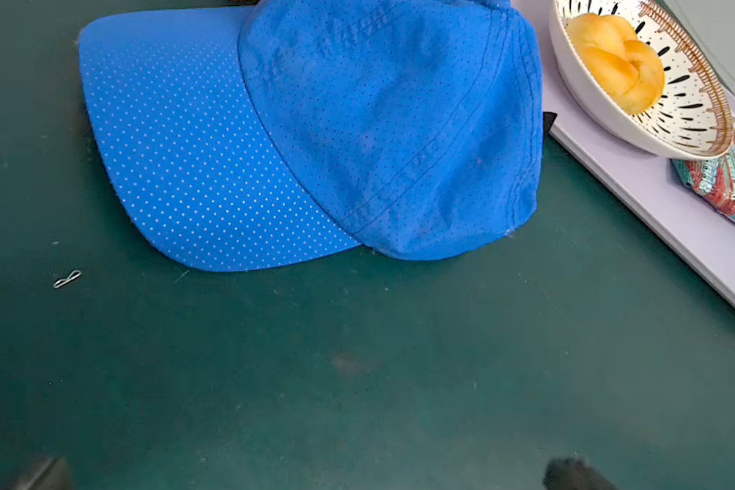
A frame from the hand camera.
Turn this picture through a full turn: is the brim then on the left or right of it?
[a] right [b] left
[b]
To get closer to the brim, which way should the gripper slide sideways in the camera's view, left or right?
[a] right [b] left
[b]
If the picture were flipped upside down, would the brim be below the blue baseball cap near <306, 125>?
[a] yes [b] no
[b]
